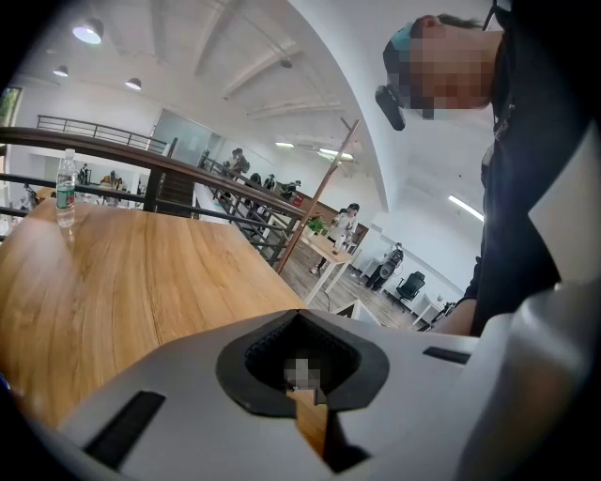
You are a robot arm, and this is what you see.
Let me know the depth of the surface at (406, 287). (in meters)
Approximately 3.16 m.

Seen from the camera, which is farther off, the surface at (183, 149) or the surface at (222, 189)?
I'd go with the surface at (183, 149).

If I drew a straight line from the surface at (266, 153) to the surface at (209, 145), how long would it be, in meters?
About 2.31 m.

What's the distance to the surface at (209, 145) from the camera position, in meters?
4.35 m.

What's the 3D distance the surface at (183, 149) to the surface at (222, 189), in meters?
It's about 5.72 m.

